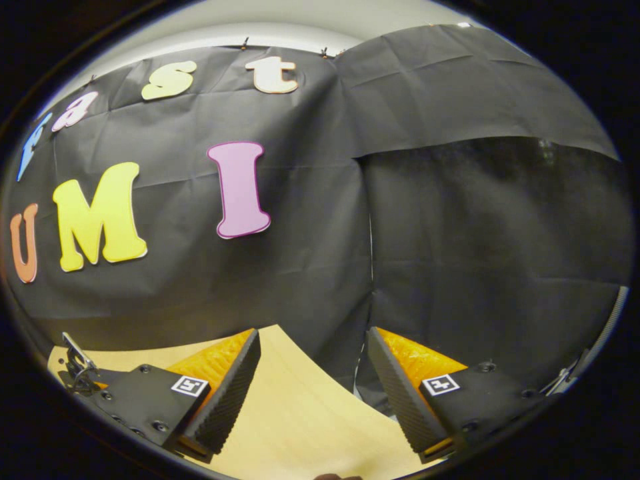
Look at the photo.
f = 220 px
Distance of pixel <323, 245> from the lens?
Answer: About 0.780 metres
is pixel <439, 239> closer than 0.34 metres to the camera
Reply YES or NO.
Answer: NO
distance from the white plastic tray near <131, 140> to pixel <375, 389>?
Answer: There isn't a white plastic tray in this view.
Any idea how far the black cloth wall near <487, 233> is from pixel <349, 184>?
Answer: About 0.540 metres
